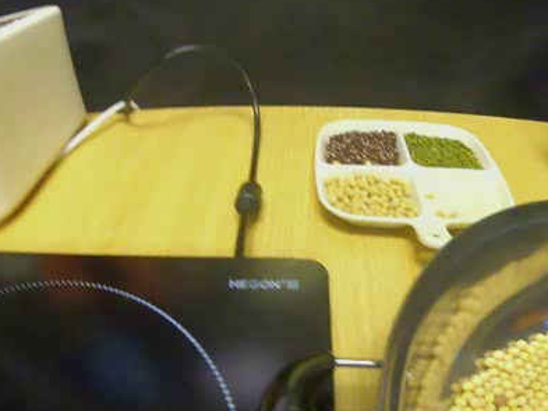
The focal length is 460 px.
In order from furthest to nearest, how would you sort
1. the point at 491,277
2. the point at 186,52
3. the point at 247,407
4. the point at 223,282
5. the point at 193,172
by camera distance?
the point at 186,52 → the point at 193,172 → the point at 223,282 → the point at 491,277 → the point at 247,407

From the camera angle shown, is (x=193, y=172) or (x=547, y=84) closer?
(x=193, y=172)

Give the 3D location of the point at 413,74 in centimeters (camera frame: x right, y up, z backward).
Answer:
(16.8, 19.1, -51.9)

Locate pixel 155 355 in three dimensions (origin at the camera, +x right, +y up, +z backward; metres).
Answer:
(-0.053, -0.072, -0.178)

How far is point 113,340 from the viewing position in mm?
185

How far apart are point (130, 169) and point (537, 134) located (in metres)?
0.396

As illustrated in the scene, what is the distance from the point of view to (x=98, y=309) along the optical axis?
20.0cm

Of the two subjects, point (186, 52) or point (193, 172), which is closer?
point (193, 172)

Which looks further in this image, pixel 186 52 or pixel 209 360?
pixel 186 52

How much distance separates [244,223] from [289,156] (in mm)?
106

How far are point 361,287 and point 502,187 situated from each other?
0.488 feet

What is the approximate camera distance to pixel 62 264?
0.224 m

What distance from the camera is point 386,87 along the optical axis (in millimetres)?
531

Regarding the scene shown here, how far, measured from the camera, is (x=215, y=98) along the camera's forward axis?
1.753 ft

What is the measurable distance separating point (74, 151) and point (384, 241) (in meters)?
0.307

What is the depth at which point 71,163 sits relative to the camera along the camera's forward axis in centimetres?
38.2

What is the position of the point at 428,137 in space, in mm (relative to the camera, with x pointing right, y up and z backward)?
(132, 70, -366)

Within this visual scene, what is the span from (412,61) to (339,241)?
0.351m

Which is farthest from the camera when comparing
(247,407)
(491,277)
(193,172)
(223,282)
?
(193,172)

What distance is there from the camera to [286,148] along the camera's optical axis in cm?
37.8

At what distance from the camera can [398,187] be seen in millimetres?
304

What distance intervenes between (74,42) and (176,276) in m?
0.426

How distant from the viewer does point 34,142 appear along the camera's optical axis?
344 millimetres
